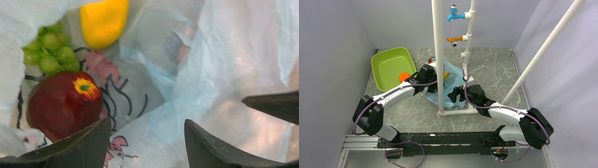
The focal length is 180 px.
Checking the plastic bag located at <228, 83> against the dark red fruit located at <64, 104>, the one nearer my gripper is the dark red fruit.
